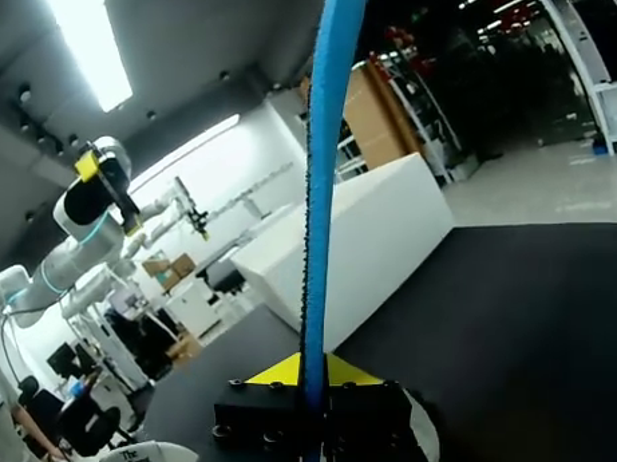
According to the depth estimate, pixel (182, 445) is 0.30 m from the camera.
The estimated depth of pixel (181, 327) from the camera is 3.93 m.
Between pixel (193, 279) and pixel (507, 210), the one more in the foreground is pixel (507, 210).
